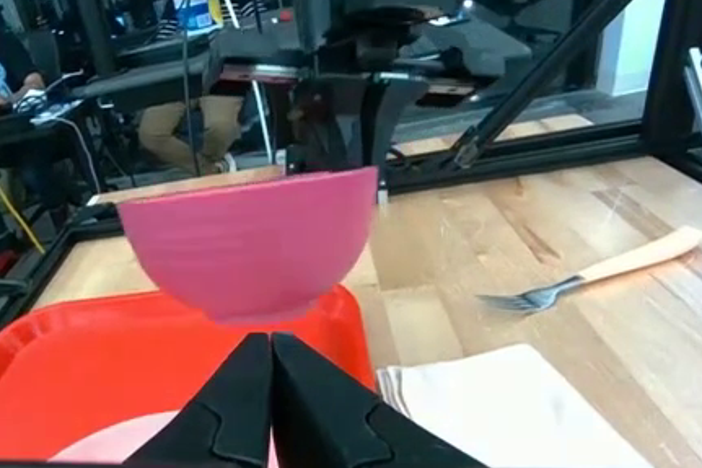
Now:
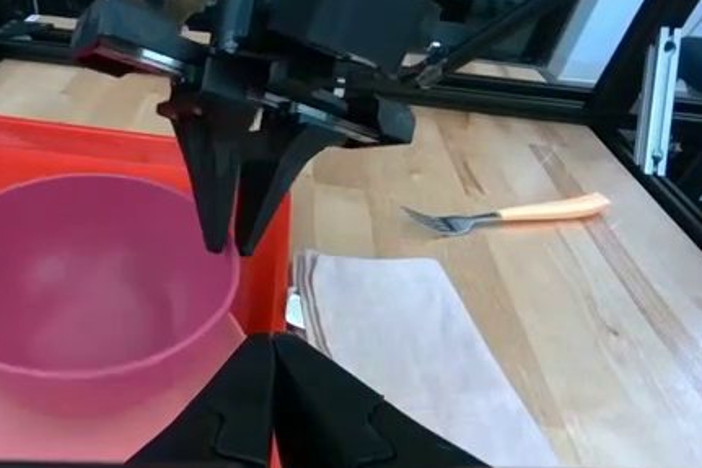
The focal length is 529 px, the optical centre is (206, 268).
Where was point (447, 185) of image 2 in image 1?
[517, 258]
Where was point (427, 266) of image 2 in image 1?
[520, 352]
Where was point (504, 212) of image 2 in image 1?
[587, 273]
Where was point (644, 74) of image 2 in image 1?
[690, 93]
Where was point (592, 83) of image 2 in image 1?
[640, 110]
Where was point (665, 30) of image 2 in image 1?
[694, 50]
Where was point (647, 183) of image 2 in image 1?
out of view
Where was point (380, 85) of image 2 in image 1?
[421, 176]
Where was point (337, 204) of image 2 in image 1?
[410, 307]
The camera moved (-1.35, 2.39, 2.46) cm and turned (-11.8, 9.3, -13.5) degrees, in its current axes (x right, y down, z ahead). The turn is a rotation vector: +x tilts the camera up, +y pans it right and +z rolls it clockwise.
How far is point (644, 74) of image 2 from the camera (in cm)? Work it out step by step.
In image 1: (690, 93)
Lens distortion: small
Without the rotation = (690, 93) rotated by (11.8, -9.3, 13.5) degrees = (613, 101)
Disparity in x = 613 - 644 = -31 px
Pixels from centre = 613 - 206 = 407 px
Depth = (focal length * move right - pixels from centre * move ahead) / disparity = (529 * (-1.35) - 407 * 2.46) / (-31) = (-714.15 - 1001.22) / (-31) = -1715.37 / (-31) = 55.3 cm
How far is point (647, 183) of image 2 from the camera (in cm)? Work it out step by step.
In image 1: out of view, so can't triangulate
Depth: about 52.5 cm
